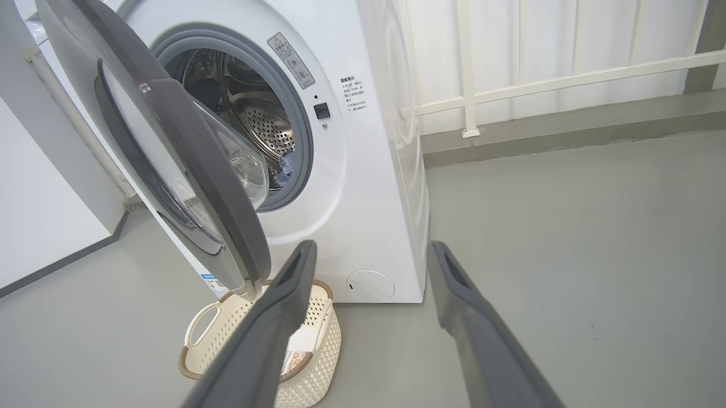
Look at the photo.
**Question:** How much further from the lens than the spot at pixel x=280, y=260 is the spot at pixel x=136, y=239? Roughly is fine.
**Answer:** 80 centimetres.

**Question:** If you measured from the camera, would the spot at pixel x=92, y=187 or the spot at pixel x=493, y=143 be closer?
**Answer:** The spot at pixel x=493, y=143.

**Question:** Would you say the spot at pixel x=659, y=38 lies more than 40 centimetres from where the camera is?
**Answer:** Yes.

